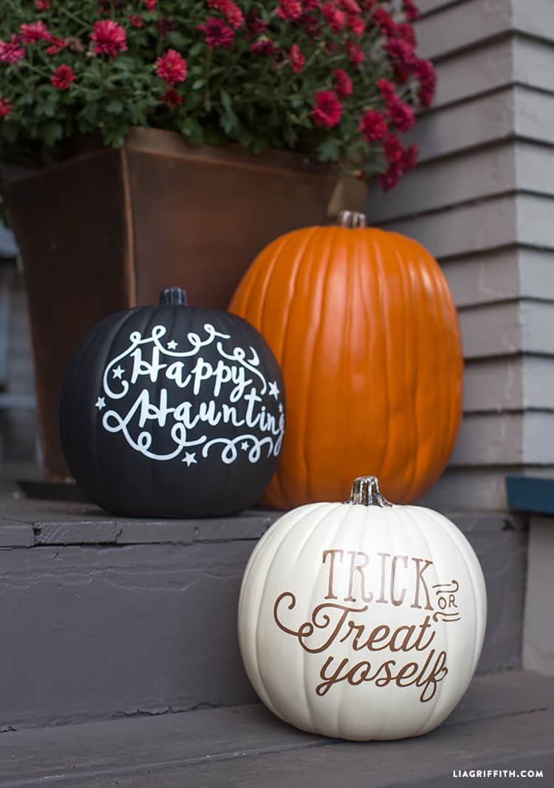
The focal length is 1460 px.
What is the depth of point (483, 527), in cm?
172.5
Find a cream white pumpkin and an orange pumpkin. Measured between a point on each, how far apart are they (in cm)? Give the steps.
Cream white pumpkin: at (361, 616), depth ~ 134.4 cm
Orange pumpkin: at (357, 359), depth ~ 167.2 cm
Gap across the image ~ 24.5 cm
Depth gap = 167.2 - 134.4 = 32.8 cm
Straight-line distance = sqrt(gap across the image**2 + depth gap**2) = sqrt(24.5**2 + 32.8**2) = 40.9 cm
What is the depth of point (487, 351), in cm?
186.4
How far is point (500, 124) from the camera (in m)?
1.872
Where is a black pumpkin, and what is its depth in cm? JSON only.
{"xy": [173, 412], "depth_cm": 148.7}
